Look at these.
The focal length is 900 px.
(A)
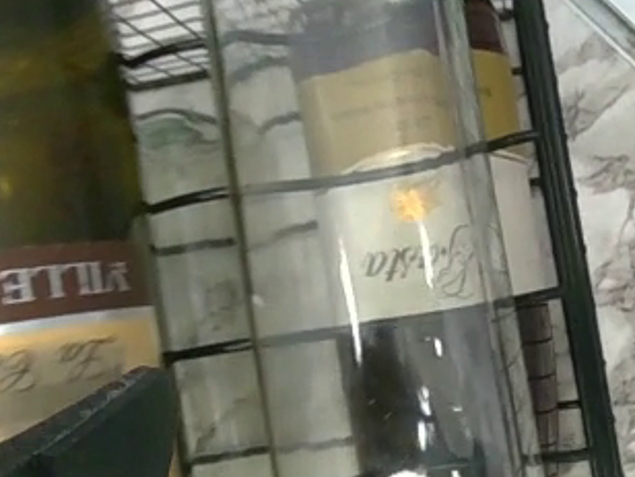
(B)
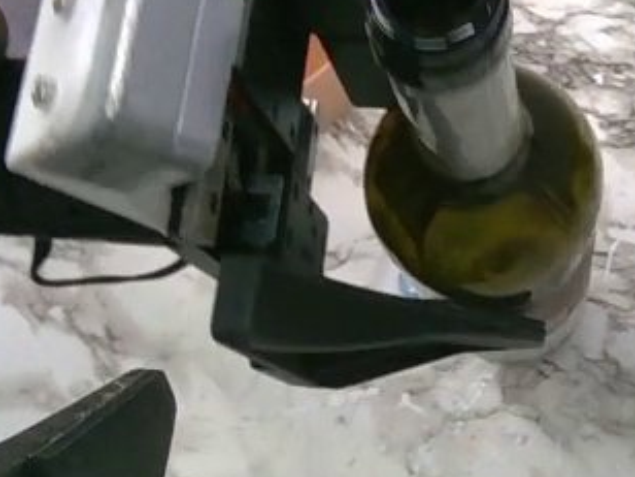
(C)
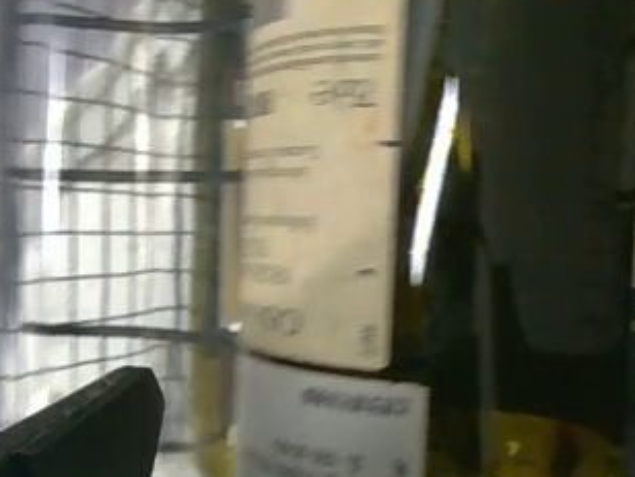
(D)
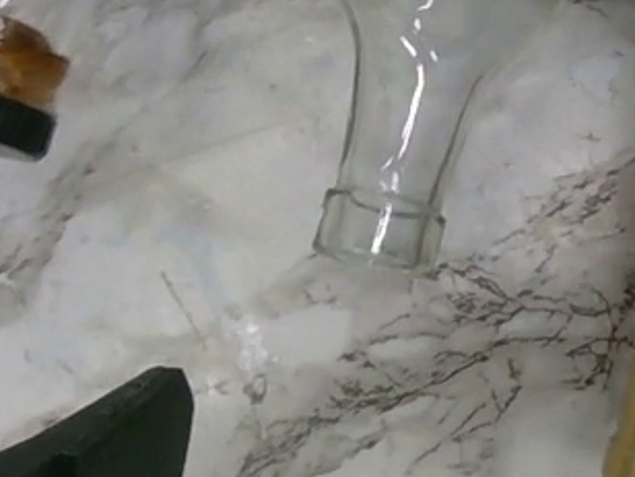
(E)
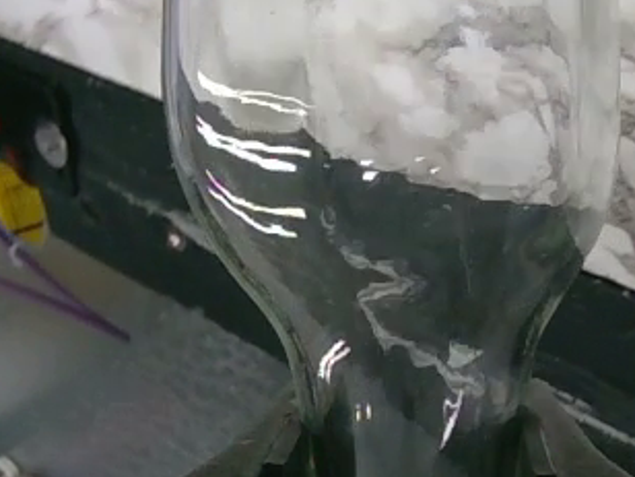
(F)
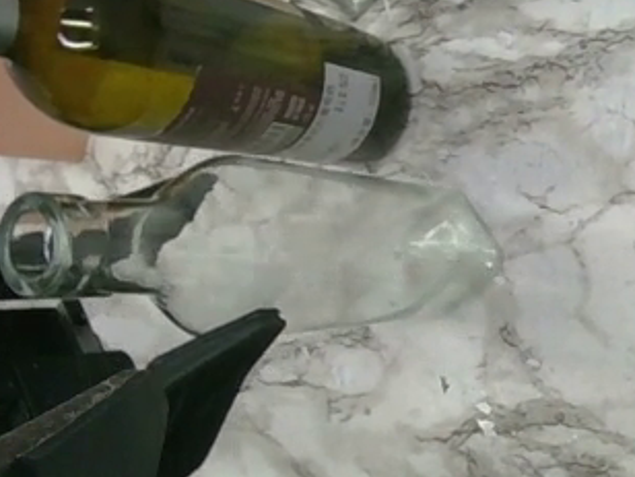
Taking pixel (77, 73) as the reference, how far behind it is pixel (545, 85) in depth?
10.6 cm.
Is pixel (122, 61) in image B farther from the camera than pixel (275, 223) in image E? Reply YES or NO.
YES.
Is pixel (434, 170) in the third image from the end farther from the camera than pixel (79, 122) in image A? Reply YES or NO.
YES.
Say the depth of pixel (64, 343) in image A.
19.5 cm.
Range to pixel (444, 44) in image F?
47.6 cm.
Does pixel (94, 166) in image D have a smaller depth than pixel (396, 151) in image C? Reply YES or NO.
NO.
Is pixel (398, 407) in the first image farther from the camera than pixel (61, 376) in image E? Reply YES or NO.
NO.
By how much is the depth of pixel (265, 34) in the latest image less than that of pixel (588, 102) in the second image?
12.3 cm.
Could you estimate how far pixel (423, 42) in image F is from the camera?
48.4 cm.
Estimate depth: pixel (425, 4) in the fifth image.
10.8 cm.
